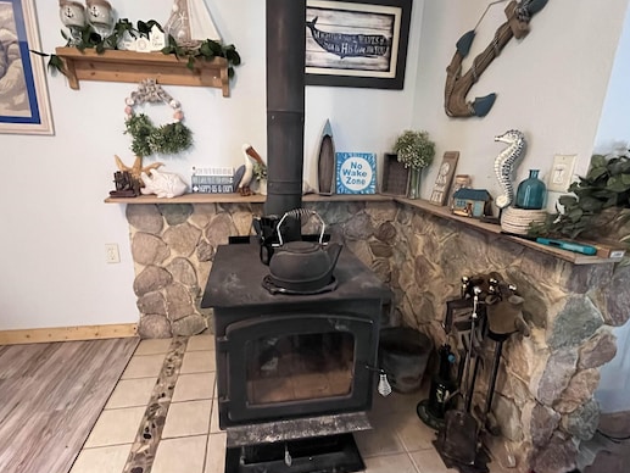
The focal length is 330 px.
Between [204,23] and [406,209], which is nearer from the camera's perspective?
[204,23]

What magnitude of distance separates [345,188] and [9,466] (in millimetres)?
2017

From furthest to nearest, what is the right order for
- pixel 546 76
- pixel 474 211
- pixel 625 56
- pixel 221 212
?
pixel 221 212 → pixel 474 211 → pixel 546 76 → pixel 625 56

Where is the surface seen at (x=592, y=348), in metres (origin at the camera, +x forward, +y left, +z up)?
(1.23, -0.99, -0.40)

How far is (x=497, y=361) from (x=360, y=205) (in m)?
1.16

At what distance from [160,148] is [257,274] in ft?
3.44

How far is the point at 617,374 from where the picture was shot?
1.41m

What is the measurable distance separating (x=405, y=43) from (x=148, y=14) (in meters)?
1.45

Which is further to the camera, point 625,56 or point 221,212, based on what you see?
point 221,212

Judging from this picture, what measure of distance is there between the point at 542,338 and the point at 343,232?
1.20 meters

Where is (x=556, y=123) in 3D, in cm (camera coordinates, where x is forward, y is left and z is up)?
(119, -85, 40)

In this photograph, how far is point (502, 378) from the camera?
1.40 metres

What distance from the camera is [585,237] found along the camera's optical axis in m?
1.10

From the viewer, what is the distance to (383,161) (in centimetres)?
214

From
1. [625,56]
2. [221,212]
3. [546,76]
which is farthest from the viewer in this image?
[221,212]

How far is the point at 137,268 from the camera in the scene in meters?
1.98

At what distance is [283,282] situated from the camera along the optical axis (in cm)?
113

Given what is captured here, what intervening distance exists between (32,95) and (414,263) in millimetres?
2331

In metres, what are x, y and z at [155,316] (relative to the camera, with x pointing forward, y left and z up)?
(2.05, 1.04, -0.51)

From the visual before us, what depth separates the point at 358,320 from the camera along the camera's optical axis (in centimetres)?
116

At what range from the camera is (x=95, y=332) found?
202 centimetres

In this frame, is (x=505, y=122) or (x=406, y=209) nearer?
(x=505, y=122)

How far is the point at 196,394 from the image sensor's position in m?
1.64
